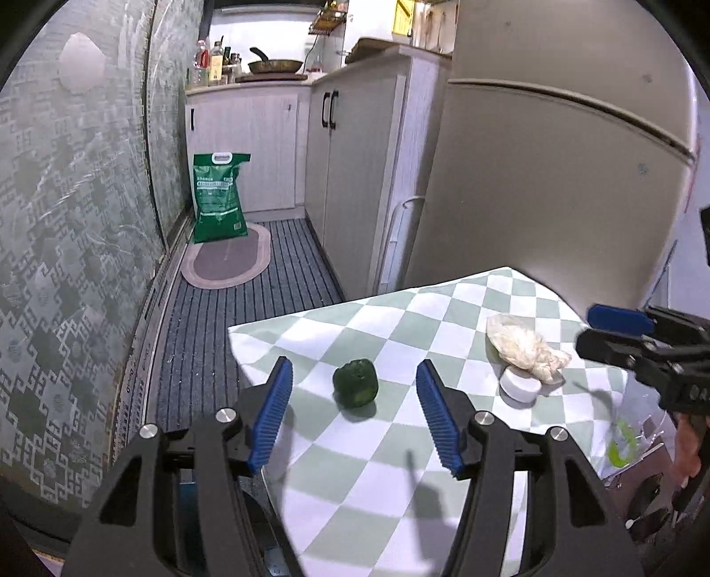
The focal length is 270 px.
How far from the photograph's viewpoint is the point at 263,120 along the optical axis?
1.011m

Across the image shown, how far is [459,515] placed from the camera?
9.2 centimetres

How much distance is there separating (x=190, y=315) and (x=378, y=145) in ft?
2.441

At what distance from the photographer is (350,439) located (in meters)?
0.130

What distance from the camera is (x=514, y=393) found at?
0.151 meters

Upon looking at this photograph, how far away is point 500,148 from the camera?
28.7 cm

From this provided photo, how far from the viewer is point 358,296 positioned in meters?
0.733

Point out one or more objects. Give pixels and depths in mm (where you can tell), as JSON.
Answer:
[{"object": "green sack", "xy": [220, 197], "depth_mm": 1073}, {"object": "beige fridge", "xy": [554, 177], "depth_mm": 221}, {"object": "patterned panel wall", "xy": [66, 266]}, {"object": "oval mat", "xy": [226, 262], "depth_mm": 1022}, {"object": "crumpled whitish wad", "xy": [525, 346], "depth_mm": 166}, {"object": "green-and-white checked cloth", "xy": [391, 470], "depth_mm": 117}]

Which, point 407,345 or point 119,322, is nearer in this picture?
point 407,345

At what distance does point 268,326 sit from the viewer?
0.177m

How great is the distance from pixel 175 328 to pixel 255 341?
0.750 m

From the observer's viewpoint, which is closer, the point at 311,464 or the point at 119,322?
the point at 311,464

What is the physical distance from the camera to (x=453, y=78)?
328 millimetres

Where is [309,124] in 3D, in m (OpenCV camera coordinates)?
(-0.196, -0.780, 1.070)

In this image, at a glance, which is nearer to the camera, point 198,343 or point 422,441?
point 422,441

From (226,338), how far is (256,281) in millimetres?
283

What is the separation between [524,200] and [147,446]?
0.384 m

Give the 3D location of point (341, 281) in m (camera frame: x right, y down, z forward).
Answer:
(-0.034, -0.041, 0.877)
